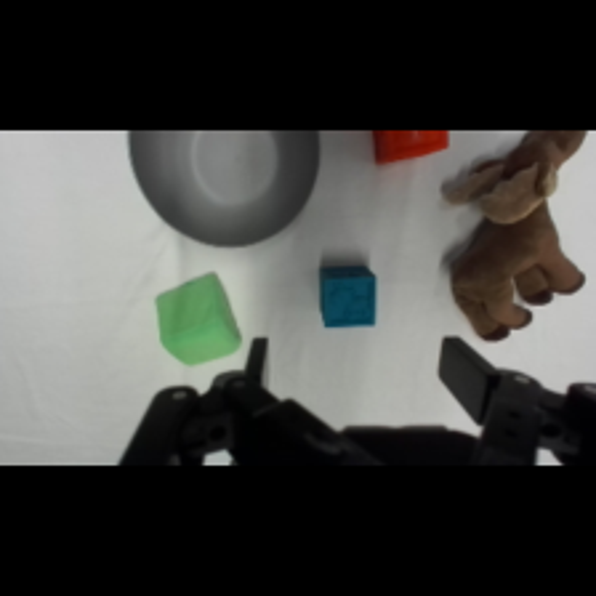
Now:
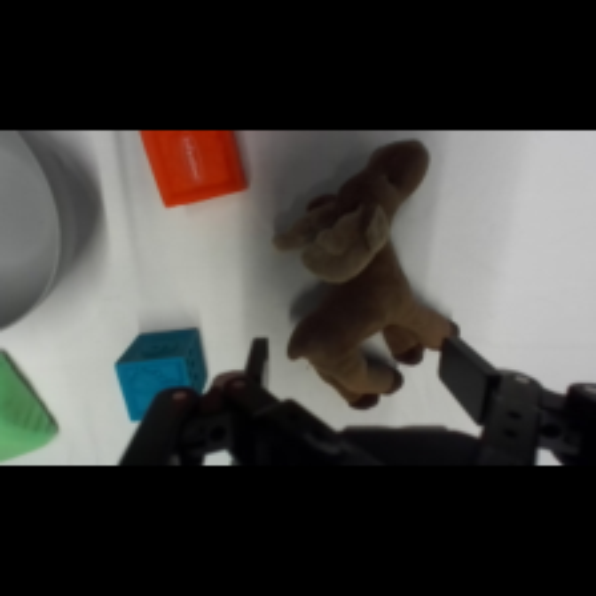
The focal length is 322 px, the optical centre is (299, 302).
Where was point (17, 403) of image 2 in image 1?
[225, 313]
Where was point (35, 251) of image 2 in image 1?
[259, 195]
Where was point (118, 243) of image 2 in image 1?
[320, 192]
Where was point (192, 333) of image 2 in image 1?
[366, 267]
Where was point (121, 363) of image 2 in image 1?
[326, 279]
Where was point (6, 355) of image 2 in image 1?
[216, 277]
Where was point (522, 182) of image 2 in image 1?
out of view
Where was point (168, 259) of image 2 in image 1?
[355, 207]
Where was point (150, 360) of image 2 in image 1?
[348, 278]
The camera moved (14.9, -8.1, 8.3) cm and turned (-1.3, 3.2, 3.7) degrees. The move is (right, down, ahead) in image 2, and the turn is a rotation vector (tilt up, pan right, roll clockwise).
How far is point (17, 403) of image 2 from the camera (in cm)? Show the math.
In image 1: (225, 313)
Lens distortion: small
With the camera's turn undone = (225, 313) rotated by (1.3, -3.2, -3.7) degrees = (207, 311)
Disparity in x = 207 - 17 = 190 px
Pixels from centre = 207 - 299 = -92 px
Depth = (focal length * move right - pixels from centre * move ahead) / disparity = (322 * 14.9 - (-92) * 8.3) / 190 = (4797.8 - (-763.6)) / 190 = 5561.4 / 190 = 29.3 cm
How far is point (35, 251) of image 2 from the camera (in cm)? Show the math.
In image 1: (259, 195)
Lens distortion: small
With the camera's turn undone = (259, 195) rotated by (1.3, -3.2, -3.7) degrees = (233, 189)
Disparity in x = 233 - 35 = 198 px
Pixels from centre = 233 - 299 = -66 px
Depth = (focal length * move right - pixels from centre * move ahead) / disparity = (322 * 14.9 - (-66) * 8.3) / 198 = (4797.8 - (-547.8)) / 198 = 5345.6 / 198 = 27.0 cm
